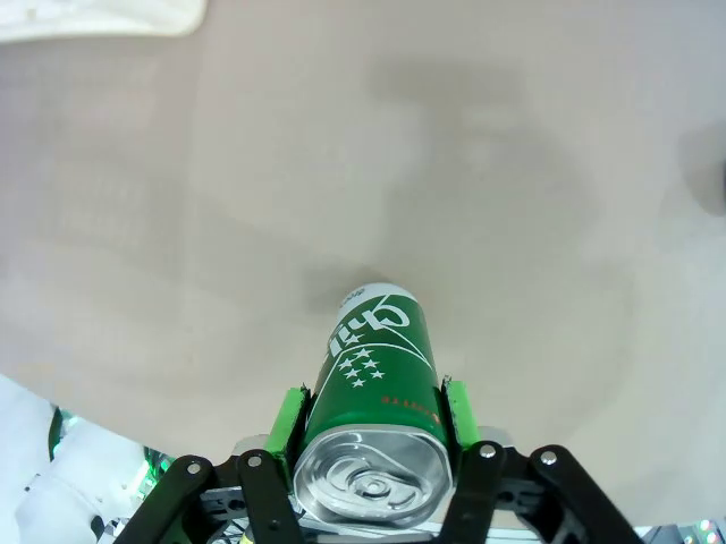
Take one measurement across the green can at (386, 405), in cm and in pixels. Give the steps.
True span ≈ 3.9 cm
Edge pixels: (313, 405), (441, 405)
Span in the image = 441 − 313 = 128 px
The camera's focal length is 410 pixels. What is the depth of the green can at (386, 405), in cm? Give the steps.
Distance from the camera = focal length × true span ÷ span in the image = 410 × 3.9 ÷ 128 = 12.5 cm
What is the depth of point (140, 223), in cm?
24.3
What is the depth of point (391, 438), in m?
0.099
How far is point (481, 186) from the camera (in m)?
0.215
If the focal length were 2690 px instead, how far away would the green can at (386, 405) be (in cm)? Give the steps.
Distance from the camera = focal length × true span ÷ span in the image = 2690 × 3.9 ÷ 128 = 82.0 cm
